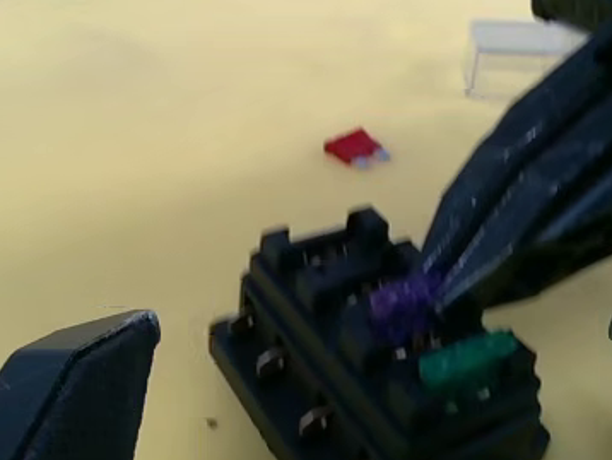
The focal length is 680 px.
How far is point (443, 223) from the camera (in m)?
0.129
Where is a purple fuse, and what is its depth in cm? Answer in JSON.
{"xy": [402, 306], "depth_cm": 12.6}
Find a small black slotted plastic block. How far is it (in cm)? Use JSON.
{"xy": [342, 407], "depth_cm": 13.2}
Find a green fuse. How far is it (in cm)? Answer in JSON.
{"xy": [464, 366], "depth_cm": 11.8}
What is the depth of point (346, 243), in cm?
15.2
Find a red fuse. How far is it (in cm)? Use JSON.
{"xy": [353, 147], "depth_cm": 24.7}
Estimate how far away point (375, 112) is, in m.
0.276
